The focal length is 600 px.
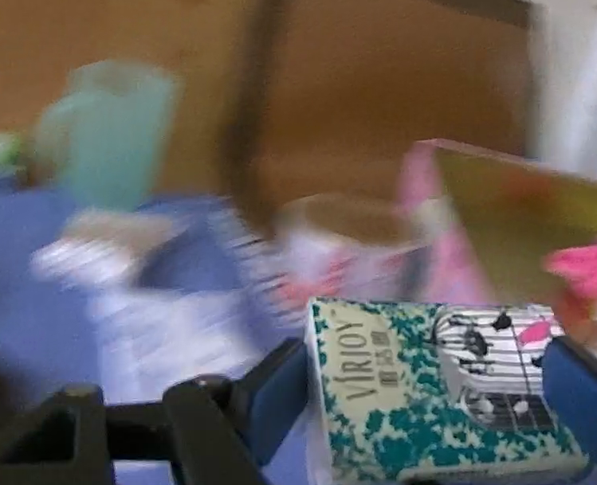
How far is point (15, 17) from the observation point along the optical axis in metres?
0.449

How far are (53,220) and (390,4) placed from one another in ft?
1.176

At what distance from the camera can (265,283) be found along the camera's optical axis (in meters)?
0.391

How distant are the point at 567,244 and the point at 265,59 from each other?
0.327 m

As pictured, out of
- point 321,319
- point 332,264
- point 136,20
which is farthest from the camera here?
point 136,20

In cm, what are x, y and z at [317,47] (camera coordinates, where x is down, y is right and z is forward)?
(-17.8, 1.3, 52.6)

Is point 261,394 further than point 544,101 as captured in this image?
No

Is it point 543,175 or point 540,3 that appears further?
point 540,3

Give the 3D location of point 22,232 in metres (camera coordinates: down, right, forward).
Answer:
(-0.004, -0.198, 0.389)

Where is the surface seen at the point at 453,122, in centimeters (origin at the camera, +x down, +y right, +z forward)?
(-12.9, 16.3, 60.9)

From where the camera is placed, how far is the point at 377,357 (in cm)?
14.0

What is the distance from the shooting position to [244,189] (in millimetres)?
538

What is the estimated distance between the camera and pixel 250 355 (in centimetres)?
29.5

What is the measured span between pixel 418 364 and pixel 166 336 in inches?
7.31

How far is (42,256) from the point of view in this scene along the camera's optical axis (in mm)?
340

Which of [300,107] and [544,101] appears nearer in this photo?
[300,107]

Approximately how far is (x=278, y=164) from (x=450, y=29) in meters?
0.221

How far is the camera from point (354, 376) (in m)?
0.135

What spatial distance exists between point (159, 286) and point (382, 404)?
0.836ft

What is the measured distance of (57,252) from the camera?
34.0 centimetres

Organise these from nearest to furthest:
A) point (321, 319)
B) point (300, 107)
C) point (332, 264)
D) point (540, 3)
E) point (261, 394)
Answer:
point (261, 394) < point (321, 319) < point (332, 264) < point (300, 107) < point (540, 3)

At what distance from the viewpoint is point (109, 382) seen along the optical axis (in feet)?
0.851
